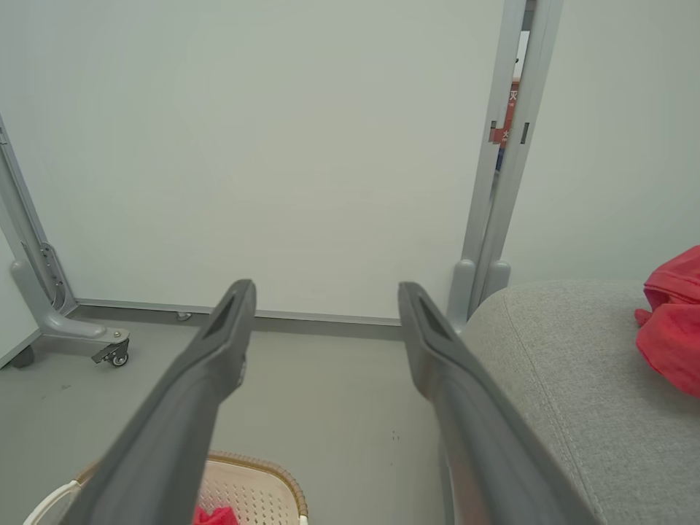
- the surface at (376,100) camera range: 616 mm
- the seat at (576,379) camera range: 328 mm
- the surface at (57,184) camera range: 708 mm
- the surface at (379,49) camera range: 581 mm
- the surface at (41,376) camera range: 722 mm
- the surface at (296,41) camera range: 577 mm
- range to the surface at (692,421): 271 mm
